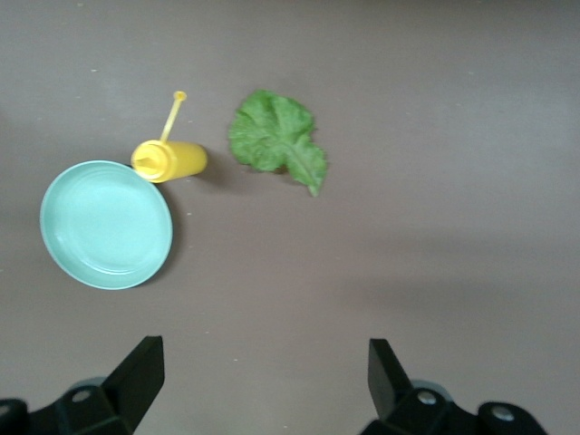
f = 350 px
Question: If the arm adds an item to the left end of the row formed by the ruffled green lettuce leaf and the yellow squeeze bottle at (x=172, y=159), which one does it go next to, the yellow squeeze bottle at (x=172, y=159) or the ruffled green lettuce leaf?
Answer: the yellow squeeze bottle

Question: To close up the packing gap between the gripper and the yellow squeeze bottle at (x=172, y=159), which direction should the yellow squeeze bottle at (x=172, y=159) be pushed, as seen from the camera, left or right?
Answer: right

